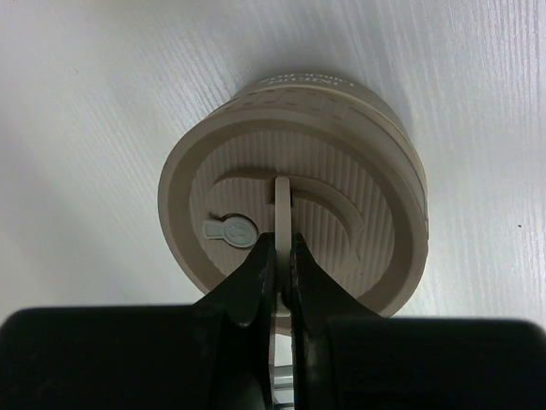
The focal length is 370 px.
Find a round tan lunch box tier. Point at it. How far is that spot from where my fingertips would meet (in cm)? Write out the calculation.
Where the fingertips would meet: at (281, 242), depth ≈ 14.9 cm
Round tan lunch box tier: at (315, 129), depth ≈ 12.8 cm
Forward = object depth - fingertip depth = 12.8 - 14.9 = -2.1 cm
Right of the fingertips ≈ 1.2 cm
Down from the fingertips ≈ -4.2 cm
Total distance = √(forward² + right² + down²) = √((-2.1)² + 1.2² + (-4.2)²) = 4.8 cm
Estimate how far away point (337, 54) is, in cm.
17.7
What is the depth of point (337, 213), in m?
0.14
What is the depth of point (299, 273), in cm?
10.0
